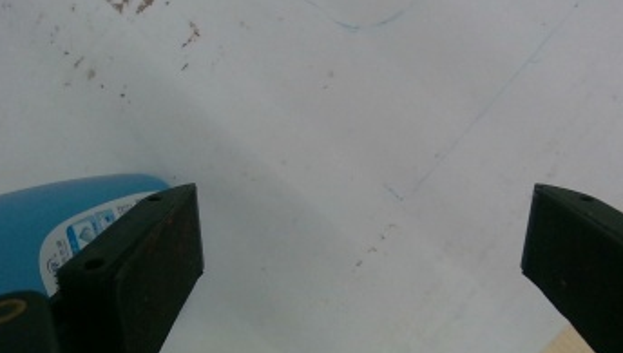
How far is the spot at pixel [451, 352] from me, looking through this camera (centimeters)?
23.1 cm
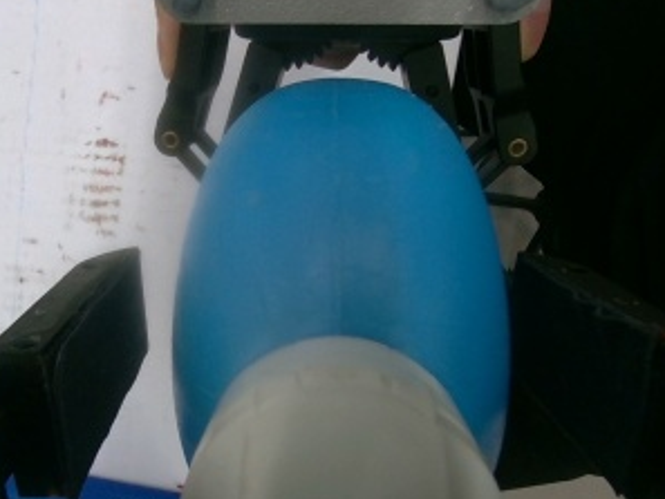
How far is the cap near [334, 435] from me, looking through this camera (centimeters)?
5.7 cm
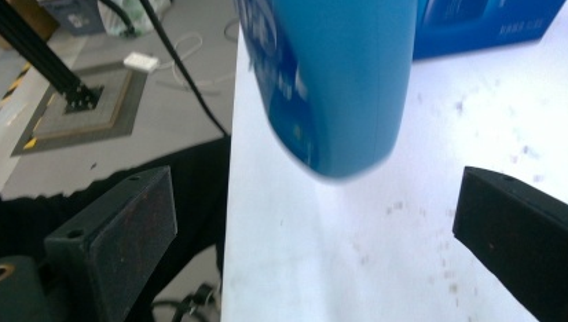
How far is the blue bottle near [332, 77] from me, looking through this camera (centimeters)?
7.1 cm
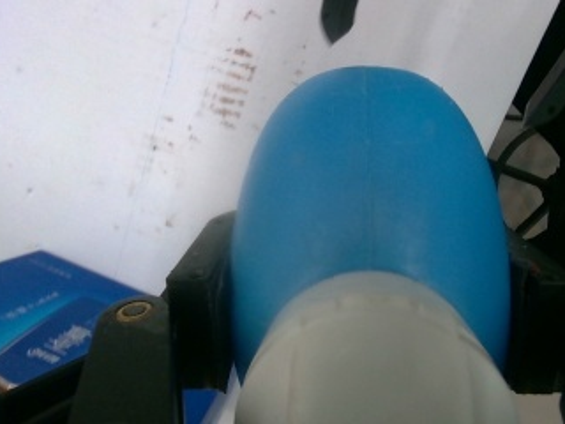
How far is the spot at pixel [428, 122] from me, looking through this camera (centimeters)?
7.6 cm
